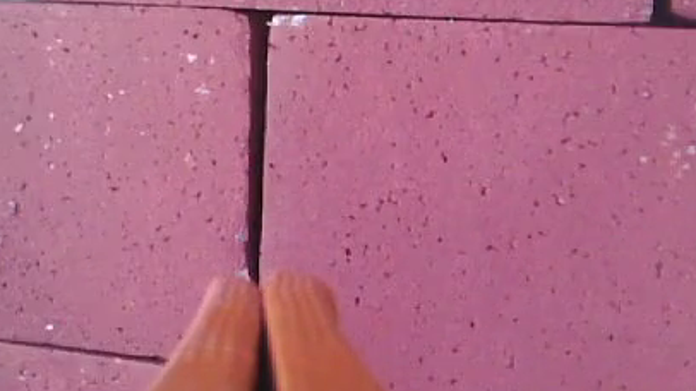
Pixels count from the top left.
Along the approach direction, how far must the gripper still advance to reach the brick at <559, 222>? -> About 0.123 meters along the axis.
For the brick at <559, 222>, what's the left/right correction for the gripper? -> Approximately 0.088 meters to the right.
